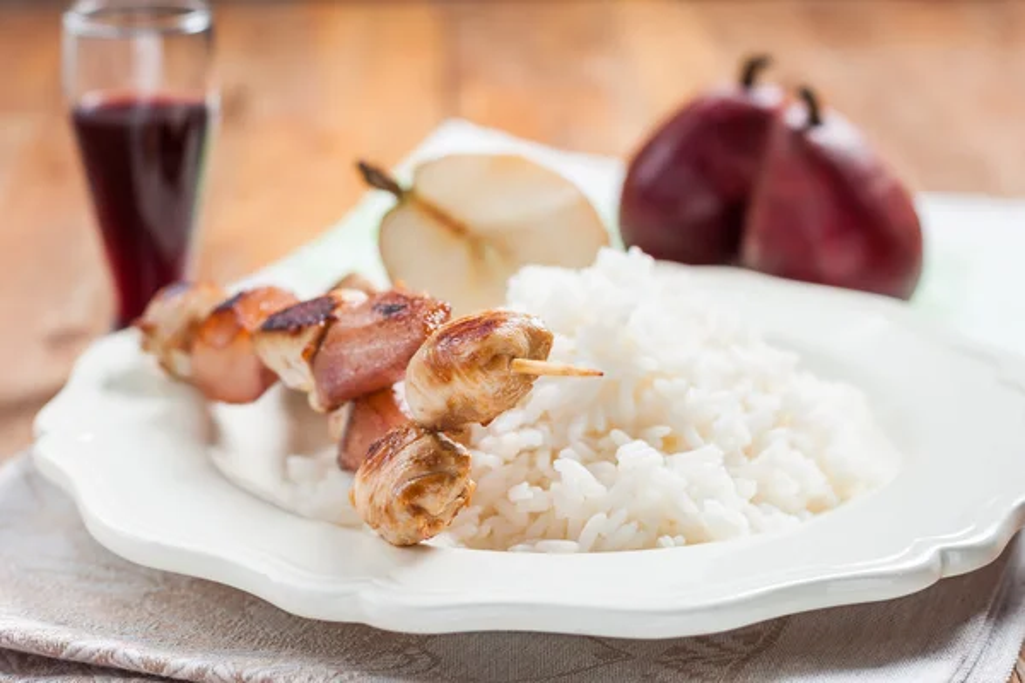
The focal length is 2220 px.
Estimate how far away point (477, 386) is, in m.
0.533
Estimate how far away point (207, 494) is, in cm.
58.0
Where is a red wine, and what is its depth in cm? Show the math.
Location: (144, 186)
Edge pixels: (140, 96), (140, 313)
Span in the image = 313 − 96 = 217 px
Physical span ≈ 7.9 cm
Depth = focal length × physical span ÷ span in the image = 2220 × 7.9 ÷ 217 = 80.8 cm
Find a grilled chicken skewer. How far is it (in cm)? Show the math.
Location: (364, 381)
Edge pixels: (146, 316), (597, 374)
Span in the image = √((597 − 146)² + (374 − 316)²) = 455 px
Physical span ≈ 11.9 cm
Depth = focal length × physical span ÷ span in the image = 2220 × 11.9 ÷ 455 = 58.1 cm
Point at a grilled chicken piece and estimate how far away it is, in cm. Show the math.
Location: (474, 369)
Edge pixels: (410, 410), (542, 323)
Span in the image = √((542 − 410)² + (410 − 323)²) = 158 px
Physical span ≈ 3.8 cm
Depth = focal length × physical span ÷ span in the image = 2220 × 3.8 ÷ 158 = 53.4 cm
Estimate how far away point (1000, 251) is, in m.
0.897
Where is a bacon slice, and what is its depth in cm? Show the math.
Location: (373, 345)
Edge pixels: (311, 396), (431, 297)
Span in the image = √((431 − 311)² + (396 − 297)²) = 156 px
Physical span ≈ 4.1 cm
Depth = focal length × physical span ÷ span in the image = 2220 × 4.1 ÷ 156 = 58.3 cm
